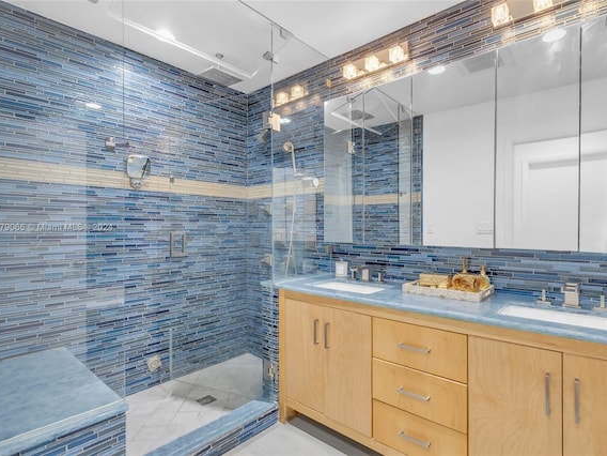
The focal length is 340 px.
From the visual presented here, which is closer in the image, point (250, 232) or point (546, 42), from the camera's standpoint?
point (546, 42)

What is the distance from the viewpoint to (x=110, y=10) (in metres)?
1.94

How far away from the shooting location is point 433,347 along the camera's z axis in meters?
1.58

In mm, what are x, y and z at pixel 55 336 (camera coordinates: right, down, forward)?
(-1115, 489, 1568)

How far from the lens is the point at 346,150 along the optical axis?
2.52 meters

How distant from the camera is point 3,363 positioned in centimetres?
144

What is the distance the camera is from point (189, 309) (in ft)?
8.72

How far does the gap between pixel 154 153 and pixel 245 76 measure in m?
0.88

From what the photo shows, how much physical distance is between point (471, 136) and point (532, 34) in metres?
0.59

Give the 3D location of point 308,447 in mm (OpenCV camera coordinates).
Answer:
(31, 1292, 1979)

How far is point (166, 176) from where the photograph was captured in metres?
2.59

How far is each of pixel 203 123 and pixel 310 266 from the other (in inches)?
55.8

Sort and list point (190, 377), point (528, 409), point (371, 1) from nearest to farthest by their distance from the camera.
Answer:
point (528, 409), point (371, 1), point (190, 377)

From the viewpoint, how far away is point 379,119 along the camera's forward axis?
2.34m

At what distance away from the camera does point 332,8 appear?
2058mm

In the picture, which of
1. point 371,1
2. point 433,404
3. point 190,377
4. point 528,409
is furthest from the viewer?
point 190,377

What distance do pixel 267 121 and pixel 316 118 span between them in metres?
0.40

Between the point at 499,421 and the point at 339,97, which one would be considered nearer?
the point at 499,421

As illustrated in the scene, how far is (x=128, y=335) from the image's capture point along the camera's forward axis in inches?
91.6

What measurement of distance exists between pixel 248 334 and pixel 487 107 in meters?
2.26

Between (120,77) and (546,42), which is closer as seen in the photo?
(546,42)

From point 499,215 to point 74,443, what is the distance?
2.24 meters

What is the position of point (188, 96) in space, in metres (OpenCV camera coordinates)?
(-0.89, -1.01, 2.65)
